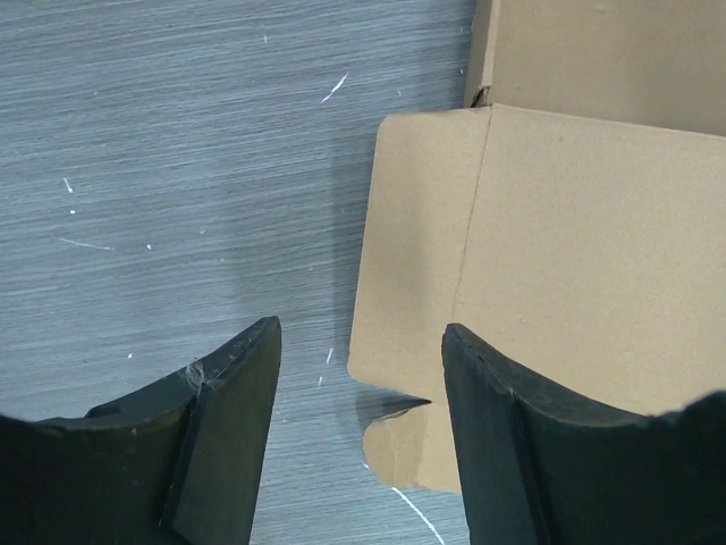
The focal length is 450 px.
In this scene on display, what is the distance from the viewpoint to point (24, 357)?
0.957 feet

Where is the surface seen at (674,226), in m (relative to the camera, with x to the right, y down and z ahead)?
(0.167, -0.026, 0.236)

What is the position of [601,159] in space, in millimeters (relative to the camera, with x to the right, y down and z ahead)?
(123, -59, 228)

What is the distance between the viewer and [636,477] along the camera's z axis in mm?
49

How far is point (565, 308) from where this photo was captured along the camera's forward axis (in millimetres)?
249

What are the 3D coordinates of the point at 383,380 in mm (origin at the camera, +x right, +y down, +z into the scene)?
(13, 67, 279)

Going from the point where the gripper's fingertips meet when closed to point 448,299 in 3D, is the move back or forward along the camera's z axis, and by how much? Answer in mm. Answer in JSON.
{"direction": "forward", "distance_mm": 101}

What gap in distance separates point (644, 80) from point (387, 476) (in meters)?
0.306

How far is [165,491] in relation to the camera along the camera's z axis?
0.217ft

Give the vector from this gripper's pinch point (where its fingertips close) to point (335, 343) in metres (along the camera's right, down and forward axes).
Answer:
(-0.016, 0.028, 0.141)

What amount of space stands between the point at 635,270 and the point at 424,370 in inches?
5.13

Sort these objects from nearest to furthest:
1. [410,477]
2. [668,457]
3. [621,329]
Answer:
1. [668,457]
2. [621,329]
3. [410,477]

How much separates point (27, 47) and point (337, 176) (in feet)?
0.724

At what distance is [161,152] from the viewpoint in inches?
11.41

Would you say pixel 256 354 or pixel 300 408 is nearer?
pixel 256 354

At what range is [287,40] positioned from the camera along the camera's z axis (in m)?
0.289

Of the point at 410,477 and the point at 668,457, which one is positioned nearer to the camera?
the point at 668,457

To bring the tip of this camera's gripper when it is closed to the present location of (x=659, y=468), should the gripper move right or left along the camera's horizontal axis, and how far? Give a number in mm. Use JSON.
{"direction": "right", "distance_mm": 32}

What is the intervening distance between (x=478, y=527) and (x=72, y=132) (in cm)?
32.6

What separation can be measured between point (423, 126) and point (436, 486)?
219 millimetres

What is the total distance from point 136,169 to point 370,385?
0.209 meters

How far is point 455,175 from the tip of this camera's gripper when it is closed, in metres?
0.118

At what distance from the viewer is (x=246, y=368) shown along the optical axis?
0.108 m

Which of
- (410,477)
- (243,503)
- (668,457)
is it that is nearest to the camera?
(668,457)

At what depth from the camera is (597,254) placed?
24.0cm

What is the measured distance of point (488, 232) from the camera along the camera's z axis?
0.239 m

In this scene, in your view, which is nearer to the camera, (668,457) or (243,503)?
(668,457)
